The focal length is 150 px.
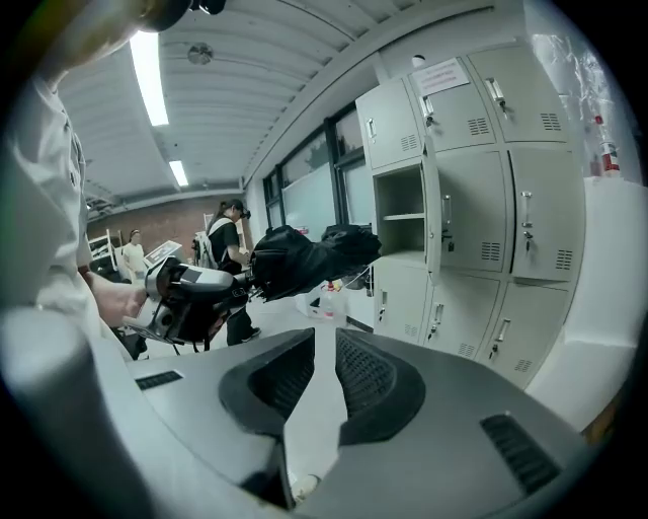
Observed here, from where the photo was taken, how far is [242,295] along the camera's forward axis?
0.212m

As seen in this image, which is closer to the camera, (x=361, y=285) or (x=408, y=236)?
(x=408, y=236)

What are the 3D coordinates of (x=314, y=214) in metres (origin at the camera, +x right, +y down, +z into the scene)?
(-0.178, -0.695, 2.415)

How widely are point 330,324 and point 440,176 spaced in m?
1.679

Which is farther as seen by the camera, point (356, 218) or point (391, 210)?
point (356, 218)

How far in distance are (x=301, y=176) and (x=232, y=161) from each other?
6.055 ft

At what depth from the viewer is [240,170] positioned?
338.1 cm

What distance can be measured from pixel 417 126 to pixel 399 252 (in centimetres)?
65.2

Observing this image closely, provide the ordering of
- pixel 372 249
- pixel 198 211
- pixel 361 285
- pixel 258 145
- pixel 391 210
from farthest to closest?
pixel 198 211
pixel 258 145
pixel 361 285
pixel 391 210
pixel 372 249

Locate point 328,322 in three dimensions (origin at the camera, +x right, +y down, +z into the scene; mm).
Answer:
(36, 755, 1681)

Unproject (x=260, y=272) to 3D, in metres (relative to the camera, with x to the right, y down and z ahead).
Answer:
(-0.091, 0.021, 0.205)

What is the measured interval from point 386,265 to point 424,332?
1.314 ft

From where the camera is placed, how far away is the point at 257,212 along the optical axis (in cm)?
374.5

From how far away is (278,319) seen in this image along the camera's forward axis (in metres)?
1.930

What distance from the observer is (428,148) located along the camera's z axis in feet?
1.019

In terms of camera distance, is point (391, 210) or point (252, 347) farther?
point (391, 210)

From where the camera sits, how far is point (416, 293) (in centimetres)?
65.2

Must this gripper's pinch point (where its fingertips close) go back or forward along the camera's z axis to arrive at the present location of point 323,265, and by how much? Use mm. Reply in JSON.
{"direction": "forward", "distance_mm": 114}

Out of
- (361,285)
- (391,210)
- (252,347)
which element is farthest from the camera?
(361,285)

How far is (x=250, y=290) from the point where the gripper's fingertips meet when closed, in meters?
0.155

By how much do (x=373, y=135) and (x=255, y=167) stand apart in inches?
133.73

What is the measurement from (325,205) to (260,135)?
5.979ft

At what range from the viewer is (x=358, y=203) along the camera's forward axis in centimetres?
173.2

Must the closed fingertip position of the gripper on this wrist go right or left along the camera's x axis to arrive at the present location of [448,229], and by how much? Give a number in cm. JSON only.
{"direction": "right", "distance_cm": 47.9}

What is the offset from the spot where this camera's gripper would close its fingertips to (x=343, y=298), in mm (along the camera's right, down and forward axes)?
(213, 409, 1568)

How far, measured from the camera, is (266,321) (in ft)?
6.230

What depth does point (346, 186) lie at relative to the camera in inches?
70.98
